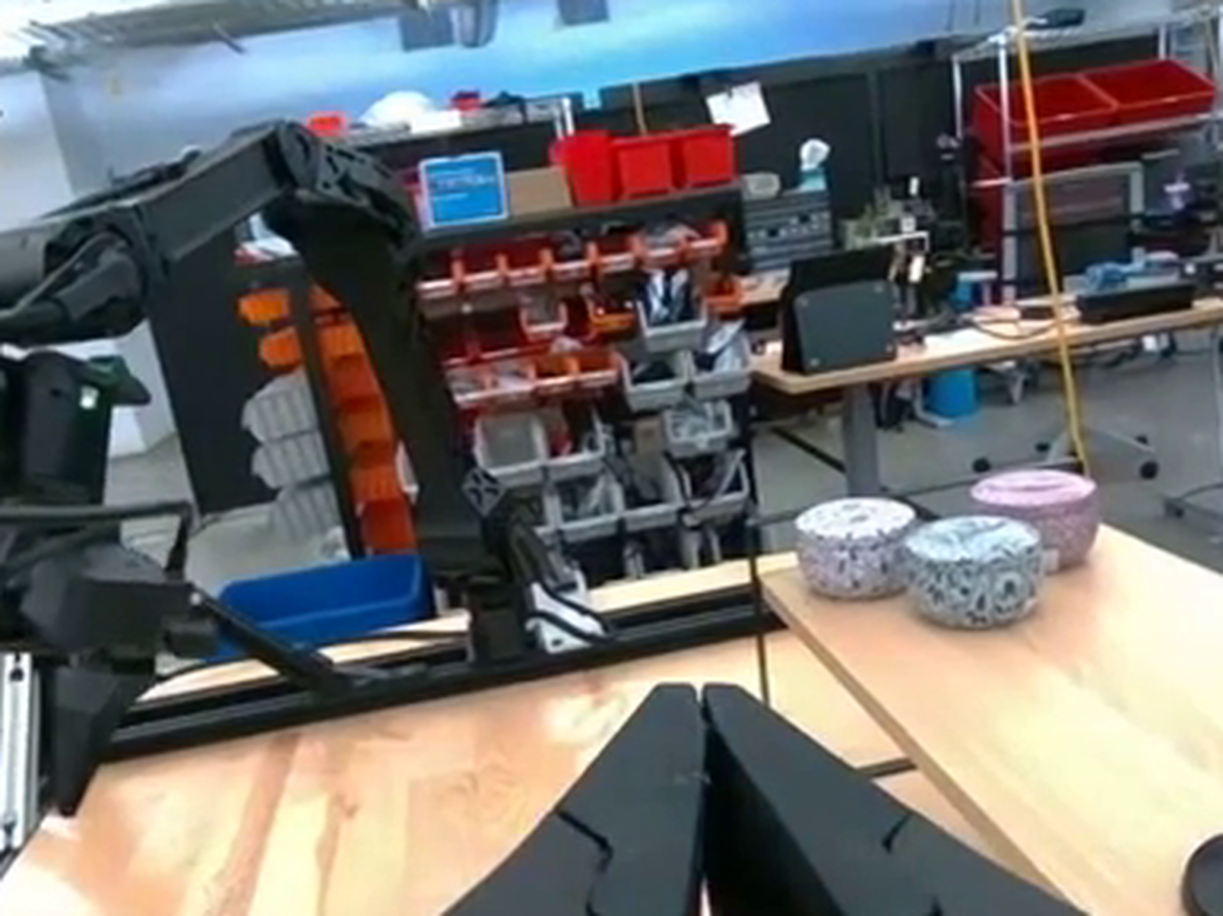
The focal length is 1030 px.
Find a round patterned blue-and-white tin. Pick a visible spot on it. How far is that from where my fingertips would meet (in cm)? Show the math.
Where the fingertips would meet: pixel (691, 721), depth ≈ 10.9 cm
Round patterned blue-and-white tin: pixel (977, 556), depth ≈ 46.4 cm
Ahead = object depth - fingertip depth = 46.4 - 10.9 = 35.5 cm
Right of the fingertips ≈ 16.5 cm
Down from the fingertips ≈ -1.4 cm
Distance = sqrt(ahead^2 + right^2 + down^2) = sqrt(35.5^2 + 16.5^2 + (-1.4)^2) = 39.2 cm
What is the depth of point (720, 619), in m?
0.880
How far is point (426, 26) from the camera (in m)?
4.995
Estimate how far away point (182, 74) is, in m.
4.920
